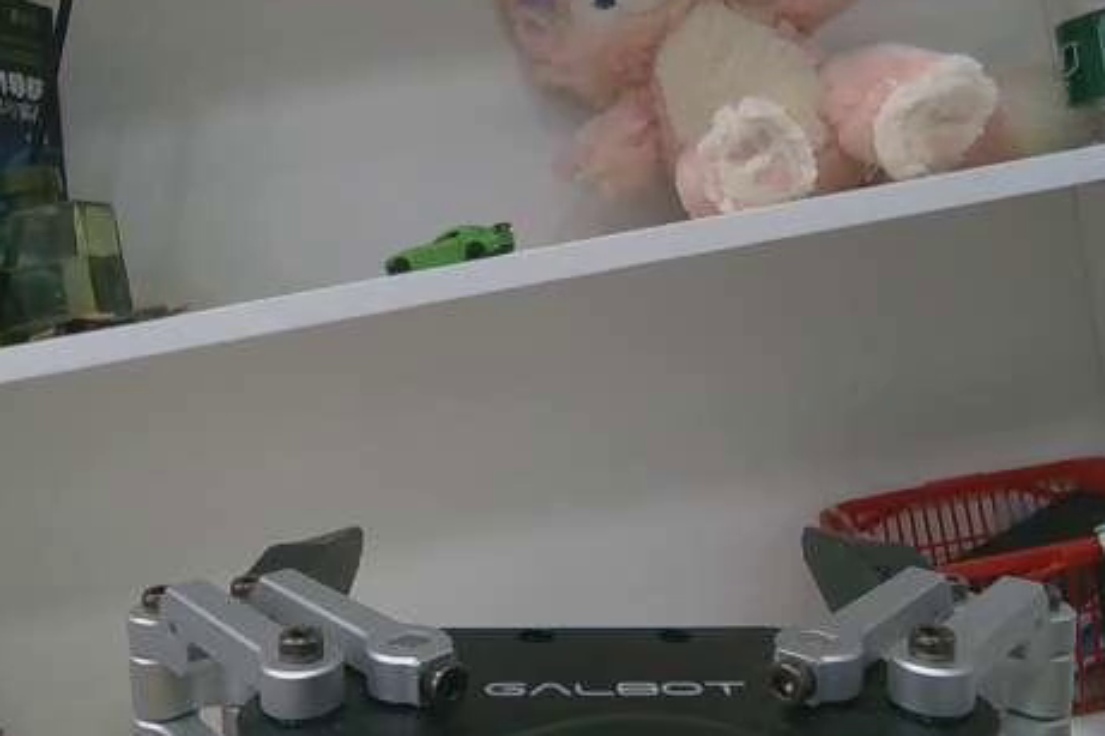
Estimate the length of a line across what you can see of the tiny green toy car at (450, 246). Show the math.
Real size ≈ 8.1 cm
Opposite edges: (387, 260), (513, 233)
Size in the image = √((513 - 387)² + (260 - 233)²) = 129 px
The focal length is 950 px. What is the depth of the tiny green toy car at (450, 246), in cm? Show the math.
Distance = focal length · real size / size in the image = 950 · 8.1 / 129 = 59.7 cm
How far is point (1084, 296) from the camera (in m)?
0.736
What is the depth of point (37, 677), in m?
0.750
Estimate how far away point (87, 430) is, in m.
0.739
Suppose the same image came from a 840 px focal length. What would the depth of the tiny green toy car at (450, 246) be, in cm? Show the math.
Distance = focal length · real size / size in the image = 840 · 8.1 / 129 = 52.7 cm
